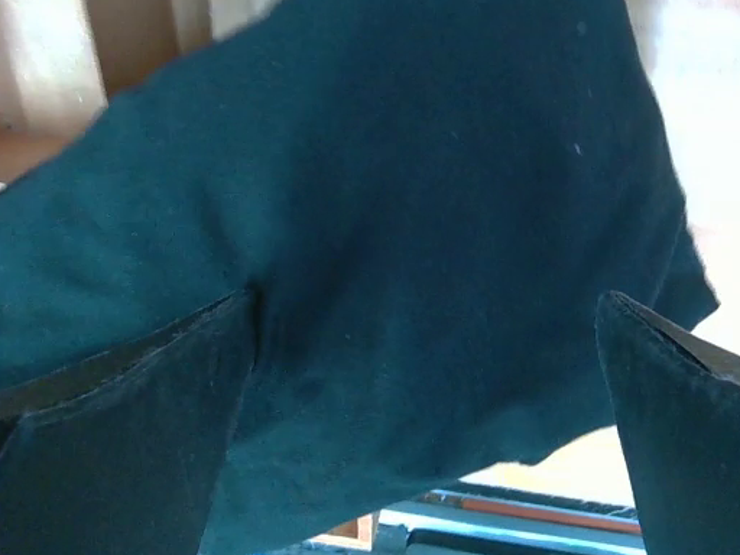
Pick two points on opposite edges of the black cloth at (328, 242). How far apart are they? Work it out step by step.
Real span ≈ 14.1 cm
Edges: (256, 25), (412, 494)
Apparent span = sqrt((412 - 256)^2 + (494 - 25)^2) = 494 px
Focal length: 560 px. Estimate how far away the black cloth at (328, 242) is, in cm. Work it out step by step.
Depth = focal length * real span / apparent span = 560 * 14.1 / 494 = 16.0 cm
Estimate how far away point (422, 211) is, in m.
0.148
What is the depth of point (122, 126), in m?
0.140
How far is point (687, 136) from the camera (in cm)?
20.4
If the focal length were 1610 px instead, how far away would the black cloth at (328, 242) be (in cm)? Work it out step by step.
Depth = focal length * real span / apparent span = 1610 * 14.1 / 494 = 46.0 cm
